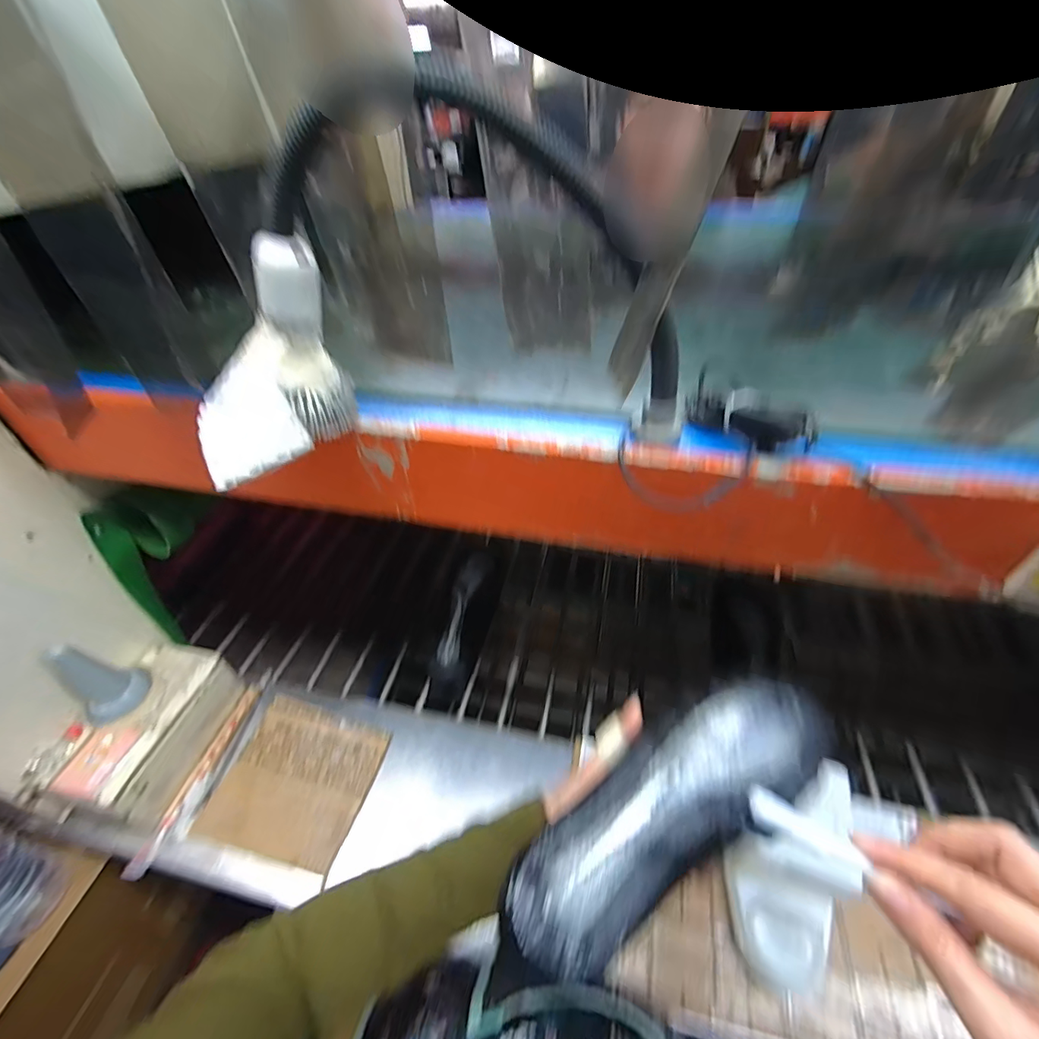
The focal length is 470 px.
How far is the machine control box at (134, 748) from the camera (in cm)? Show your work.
Endpoints: (217, 654), (97, 814)
Real size ≈ 26.7 cm
Size in the image = sqrt((217 - 97)^2 + (814 - 654)^2) = 200 px
Depth = focal length * real size / size in the image = 470 * 26.7 / 200 = 62.7 cm
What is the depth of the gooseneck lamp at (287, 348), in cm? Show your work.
Endpoints: (198, 405), (676, 402)
Real size ≈ 31.2 cm
Size in the image = sqrt((676 - 198)^2 + (405 - 402)^2) = 478 px
Depth = focal length * real size / size in the image = 470 * 31.2 / 478 = 30.7 cm
